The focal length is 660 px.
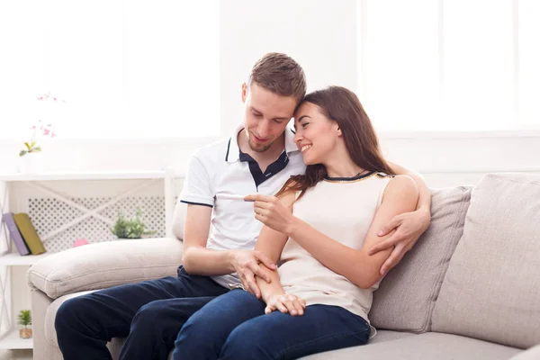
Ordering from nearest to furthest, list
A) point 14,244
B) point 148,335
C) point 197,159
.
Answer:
point 148,335
point 197,159
point 14,244

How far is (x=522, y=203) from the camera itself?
168 cm

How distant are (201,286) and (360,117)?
68cm

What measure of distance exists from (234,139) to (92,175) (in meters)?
1.43

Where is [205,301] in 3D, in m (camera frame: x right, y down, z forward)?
(-0.18, 0.33, 1.81)

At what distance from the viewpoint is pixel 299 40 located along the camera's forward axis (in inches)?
141

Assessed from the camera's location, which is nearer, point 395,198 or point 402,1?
point 395,198

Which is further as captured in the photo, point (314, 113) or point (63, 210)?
point (63, 210)

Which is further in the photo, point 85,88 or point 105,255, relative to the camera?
point 85,88

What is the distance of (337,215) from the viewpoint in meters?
1.77

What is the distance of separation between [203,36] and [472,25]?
1581mm

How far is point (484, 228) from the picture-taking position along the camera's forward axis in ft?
5.57

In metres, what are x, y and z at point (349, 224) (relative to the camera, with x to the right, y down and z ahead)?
(0.21, 0.12, 1.75)

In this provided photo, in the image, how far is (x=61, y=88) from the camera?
381 cm

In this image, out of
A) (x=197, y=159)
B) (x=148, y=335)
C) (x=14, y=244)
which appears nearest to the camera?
(x=148, y=335)

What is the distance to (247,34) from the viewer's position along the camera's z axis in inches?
141

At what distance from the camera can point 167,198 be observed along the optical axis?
10.7 ft

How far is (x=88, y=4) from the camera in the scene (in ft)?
12.5

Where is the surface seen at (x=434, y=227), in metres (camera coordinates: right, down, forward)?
(0.45, 0.13, 1.83)

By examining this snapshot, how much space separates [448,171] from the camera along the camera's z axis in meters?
3.57

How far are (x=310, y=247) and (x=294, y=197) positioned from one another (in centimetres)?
24

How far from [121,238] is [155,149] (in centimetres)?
61

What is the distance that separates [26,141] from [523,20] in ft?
9.58
